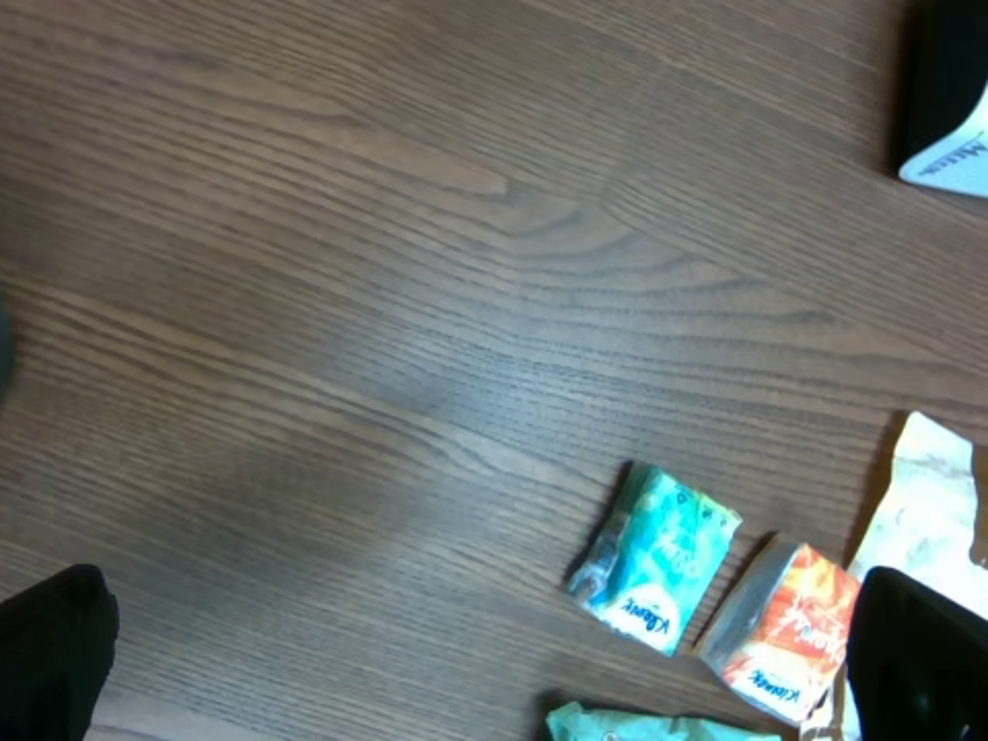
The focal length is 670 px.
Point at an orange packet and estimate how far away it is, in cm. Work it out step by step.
Pixel: (770, 647)
Edge pixels: (741, 697), (830, 563)
Span in the image = √((830 − 741)² + (697 − 563)²) = 161 px
Physical span ≈ 7.6 cm
Depth = focal length × physical span / span in the image = 670 × 7.6 / 161 = 31.6 cm
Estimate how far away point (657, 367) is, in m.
0.34
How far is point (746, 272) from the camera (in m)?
0.34
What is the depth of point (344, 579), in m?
0.31
